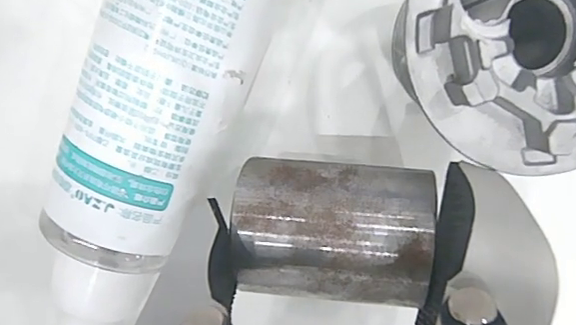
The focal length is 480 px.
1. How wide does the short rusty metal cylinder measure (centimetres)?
I'd put it at 3.2 cm.
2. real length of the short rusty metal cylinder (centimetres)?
Somewhere around 4.7 cm.
